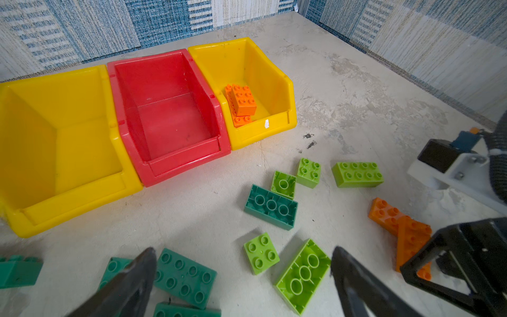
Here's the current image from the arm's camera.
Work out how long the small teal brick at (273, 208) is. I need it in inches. 2.5
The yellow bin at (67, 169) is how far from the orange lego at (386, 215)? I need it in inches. 17.8
